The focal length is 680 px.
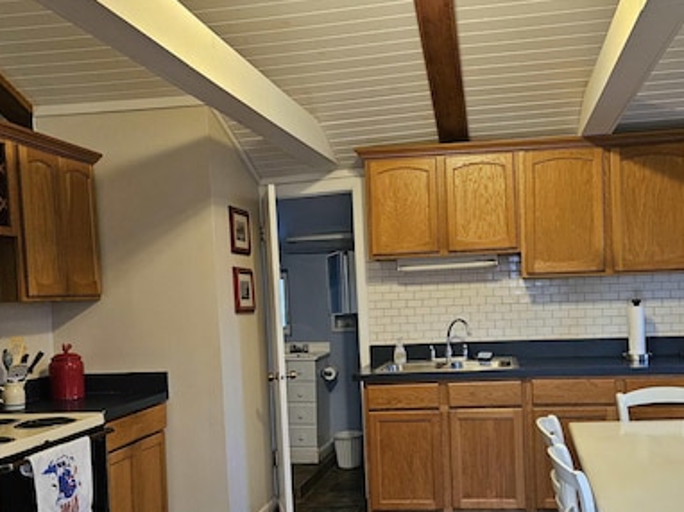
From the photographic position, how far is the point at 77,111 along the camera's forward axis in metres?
4.00

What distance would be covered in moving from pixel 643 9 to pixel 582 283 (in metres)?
2.31

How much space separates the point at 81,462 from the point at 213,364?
96 cm

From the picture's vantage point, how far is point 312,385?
5288 mm

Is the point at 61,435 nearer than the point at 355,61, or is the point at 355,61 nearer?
the point at 61,435

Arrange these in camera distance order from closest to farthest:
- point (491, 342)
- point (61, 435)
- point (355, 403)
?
point (61, 435)
point (491, 342)
point (355, 403)

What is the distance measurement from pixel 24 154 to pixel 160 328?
107 cm

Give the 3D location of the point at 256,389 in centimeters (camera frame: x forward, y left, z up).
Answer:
(427, 52, -83)

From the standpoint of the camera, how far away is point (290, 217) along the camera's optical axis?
19.8 feet

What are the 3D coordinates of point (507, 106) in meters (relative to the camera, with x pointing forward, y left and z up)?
(3.91, -0.95, 0.85)

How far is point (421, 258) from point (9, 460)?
99.6 inches

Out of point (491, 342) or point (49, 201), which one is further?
point (491, 342)

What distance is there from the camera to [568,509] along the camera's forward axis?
77.2 inches

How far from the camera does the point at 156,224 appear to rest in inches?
153

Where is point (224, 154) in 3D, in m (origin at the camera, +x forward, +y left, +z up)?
(4.09, 0.66, 0.57)

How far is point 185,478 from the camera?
3.80 meters

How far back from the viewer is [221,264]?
3886mm

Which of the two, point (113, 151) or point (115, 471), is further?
point (113, 151)

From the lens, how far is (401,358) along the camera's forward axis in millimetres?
4261

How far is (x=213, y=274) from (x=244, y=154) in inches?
37.0

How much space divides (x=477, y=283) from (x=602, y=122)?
51.3 inches

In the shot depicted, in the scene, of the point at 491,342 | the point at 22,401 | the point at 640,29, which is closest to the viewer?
the point at 640,29

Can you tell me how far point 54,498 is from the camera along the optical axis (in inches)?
110
